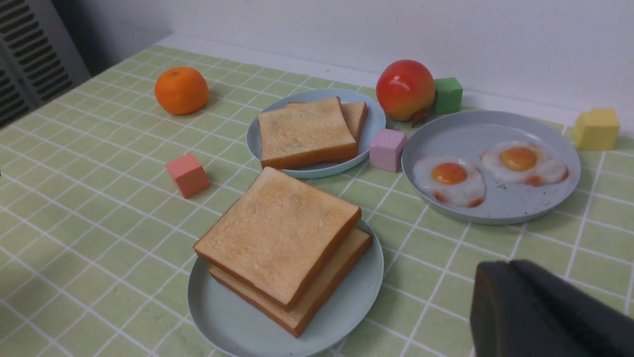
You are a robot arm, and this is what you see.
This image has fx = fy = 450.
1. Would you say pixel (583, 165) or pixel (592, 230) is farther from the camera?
Pixel (583, 165)
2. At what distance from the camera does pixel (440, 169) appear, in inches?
20.2 inches
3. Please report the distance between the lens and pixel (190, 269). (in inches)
18.3 inches
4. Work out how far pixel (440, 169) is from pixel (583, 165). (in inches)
6.1 inches
